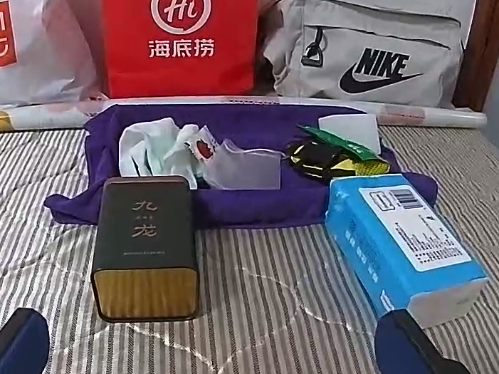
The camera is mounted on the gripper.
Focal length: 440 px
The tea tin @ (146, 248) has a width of 7.8 cm.
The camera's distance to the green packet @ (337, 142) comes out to 46.0 cm.
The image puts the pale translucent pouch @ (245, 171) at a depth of 50.7 cm.
